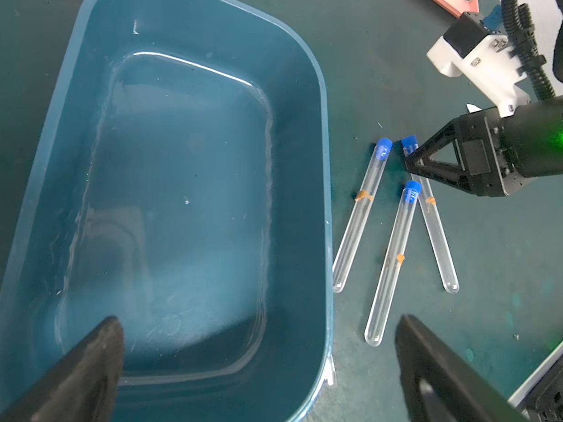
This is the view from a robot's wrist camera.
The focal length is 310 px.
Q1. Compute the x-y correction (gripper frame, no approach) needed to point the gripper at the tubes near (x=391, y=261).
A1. right: 0.128 metres, then down: 0.122 metres

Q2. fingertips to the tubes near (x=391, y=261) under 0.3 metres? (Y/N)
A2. Y

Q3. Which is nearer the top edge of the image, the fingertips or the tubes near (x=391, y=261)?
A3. the tubes near (x=391, y=261)

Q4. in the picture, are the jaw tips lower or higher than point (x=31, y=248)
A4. lower

